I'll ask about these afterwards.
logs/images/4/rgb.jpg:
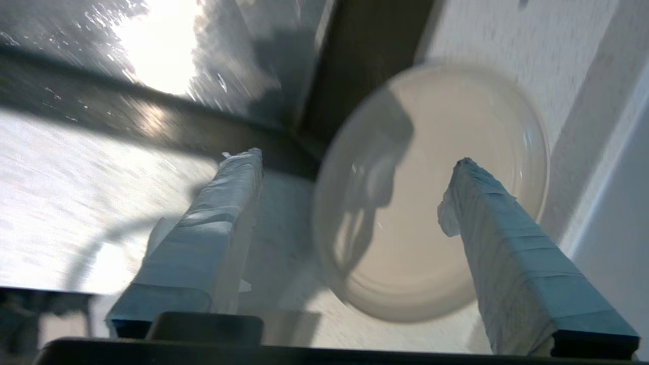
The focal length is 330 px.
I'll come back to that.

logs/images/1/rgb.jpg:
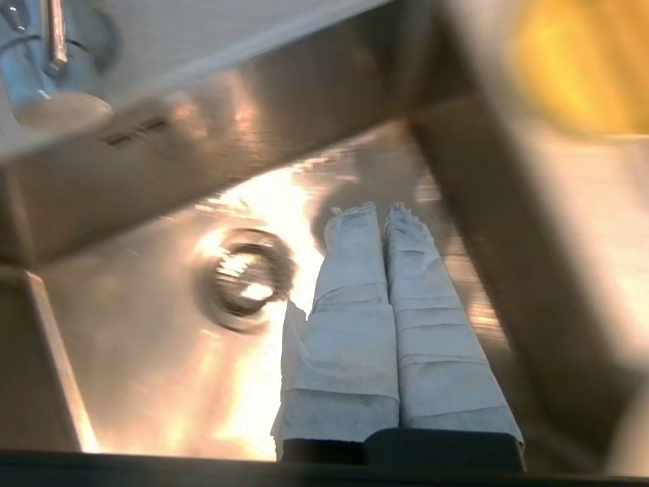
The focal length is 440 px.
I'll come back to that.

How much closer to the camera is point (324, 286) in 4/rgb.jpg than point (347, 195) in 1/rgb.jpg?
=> 10.4 inches
